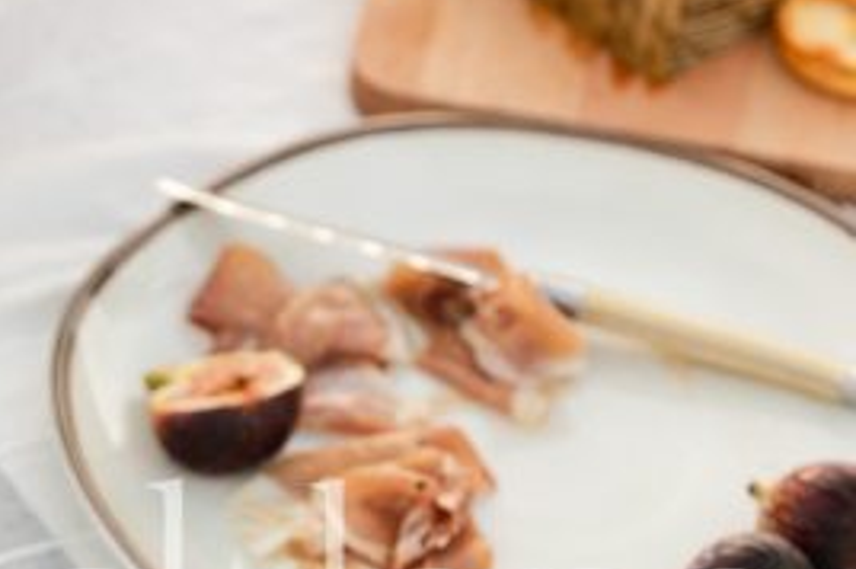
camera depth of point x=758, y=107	1.56 m.
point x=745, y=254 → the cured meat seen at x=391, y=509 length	0.20 m.
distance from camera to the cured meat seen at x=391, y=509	1.34 m.
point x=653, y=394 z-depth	1.40 m.
